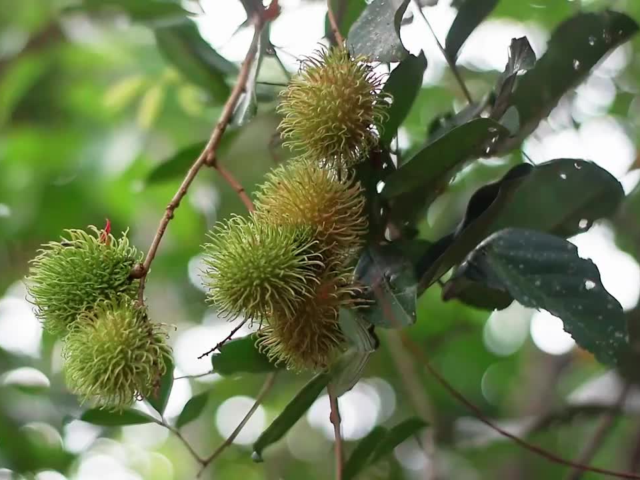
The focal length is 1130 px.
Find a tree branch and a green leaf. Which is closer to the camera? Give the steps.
Tree branch: at (203, 157), depth ≈ 52.7 cm
Green leaf: at (551, 286), depth ≈ 47.2 cm
Compare the depths: 47.2 < 52.7
Closer to the camera: green leaf
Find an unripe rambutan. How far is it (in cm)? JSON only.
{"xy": [261, 267], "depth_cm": 49.9}
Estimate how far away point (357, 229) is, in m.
0.52
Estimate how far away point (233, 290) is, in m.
0.51
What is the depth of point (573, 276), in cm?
46.9
